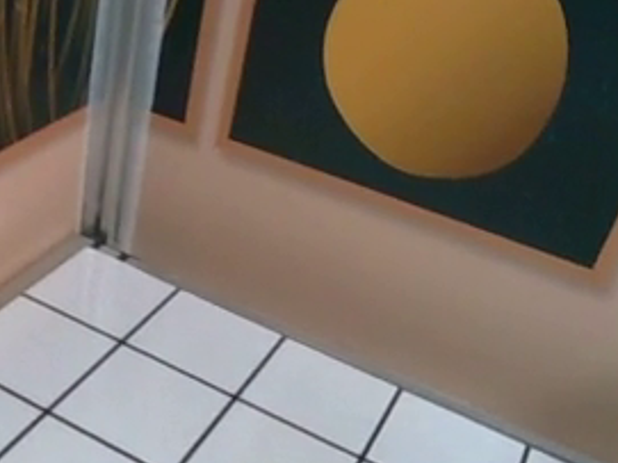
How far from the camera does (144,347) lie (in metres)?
0.693

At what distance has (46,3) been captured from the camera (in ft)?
2.174

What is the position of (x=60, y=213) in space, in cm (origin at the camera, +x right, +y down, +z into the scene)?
(-22.7, -1.7, 80.4)

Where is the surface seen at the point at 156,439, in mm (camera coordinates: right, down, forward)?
(-105, 143, 611)

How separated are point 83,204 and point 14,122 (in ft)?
0.553

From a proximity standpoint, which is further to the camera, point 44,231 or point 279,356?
point 44,231

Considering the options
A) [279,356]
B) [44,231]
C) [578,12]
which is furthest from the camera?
[44,231]

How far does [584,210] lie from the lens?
711mm

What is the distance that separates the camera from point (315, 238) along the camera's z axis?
79.8 cm

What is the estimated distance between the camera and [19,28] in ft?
2.105

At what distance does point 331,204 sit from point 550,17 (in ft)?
0.729

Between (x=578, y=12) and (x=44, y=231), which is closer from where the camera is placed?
(x=578, y=12)

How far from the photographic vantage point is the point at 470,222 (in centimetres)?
74.5

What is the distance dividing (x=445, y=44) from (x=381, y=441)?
0.963 ft

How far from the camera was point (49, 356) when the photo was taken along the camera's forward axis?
0.654 metres

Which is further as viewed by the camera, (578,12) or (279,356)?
(279,356)

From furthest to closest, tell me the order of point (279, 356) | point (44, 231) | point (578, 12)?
point (44, 231) → point (279, 356) → point (578, 12)

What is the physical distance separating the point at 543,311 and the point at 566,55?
20.0 centimetres

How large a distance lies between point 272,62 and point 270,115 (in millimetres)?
44

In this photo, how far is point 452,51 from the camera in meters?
0.698

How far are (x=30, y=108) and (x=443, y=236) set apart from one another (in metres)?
0.345

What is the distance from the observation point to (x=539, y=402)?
78.3 cm

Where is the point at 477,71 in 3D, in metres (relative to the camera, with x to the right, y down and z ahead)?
(0.119, -0.116, 0.698)
